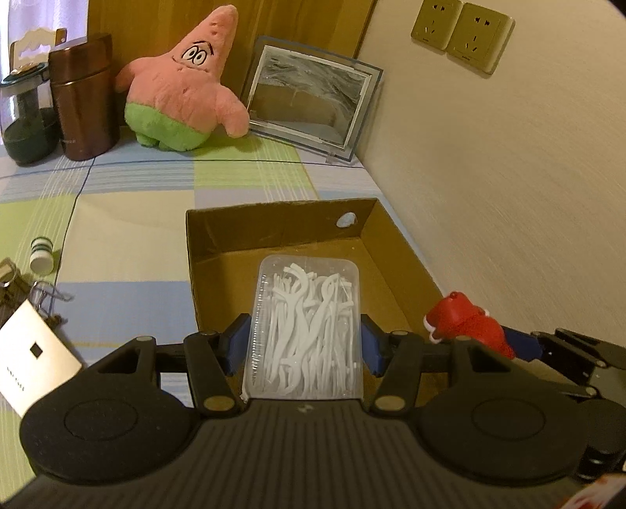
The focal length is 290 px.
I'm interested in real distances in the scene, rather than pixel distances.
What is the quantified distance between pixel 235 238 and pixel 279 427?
25.4 cm

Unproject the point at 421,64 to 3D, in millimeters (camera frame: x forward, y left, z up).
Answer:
(341, -171, 270)

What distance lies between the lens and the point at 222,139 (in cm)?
45.0

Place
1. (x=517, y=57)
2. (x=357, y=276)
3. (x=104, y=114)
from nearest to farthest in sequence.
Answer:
(x=357, y=276), (x=517, y=57), (x=104, y=114)

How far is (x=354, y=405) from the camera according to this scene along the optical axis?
0.198 ft

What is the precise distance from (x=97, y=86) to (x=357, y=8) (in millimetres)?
458

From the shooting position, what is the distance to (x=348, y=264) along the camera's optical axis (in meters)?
0.160

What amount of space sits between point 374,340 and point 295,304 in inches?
1.75

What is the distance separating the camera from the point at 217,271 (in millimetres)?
286

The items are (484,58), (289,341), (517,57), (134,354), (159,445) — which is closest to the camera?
(159,445)

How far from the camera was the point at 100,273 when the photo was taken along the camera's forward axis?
25.1 centimetres

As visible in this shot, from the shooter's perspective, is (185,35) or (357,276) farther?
(185,35)

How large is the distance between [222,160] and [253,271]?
0.210 m

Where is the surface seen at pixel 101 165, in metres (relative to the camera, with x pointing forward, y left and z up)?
(0.355, 0.309, 0.126)

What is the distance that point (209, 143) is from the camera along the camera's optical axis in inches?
17.16

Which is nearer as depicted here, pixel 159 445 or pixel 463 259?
pixel 159 445

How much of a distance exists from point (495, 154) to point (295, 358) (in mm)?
300

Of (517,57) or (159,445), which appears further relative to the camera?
(517,57)

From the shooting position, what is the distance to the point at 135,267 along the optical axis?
0.880 ft

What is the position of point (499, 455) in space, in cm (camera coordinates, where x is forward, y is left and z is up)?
(3.7, -3.8, -4.1)

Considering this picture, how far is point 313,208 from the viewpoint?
0.306m

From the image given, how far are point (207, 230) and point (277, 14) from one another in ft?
1.304

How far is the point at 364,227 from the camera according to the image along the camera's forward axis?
357mm
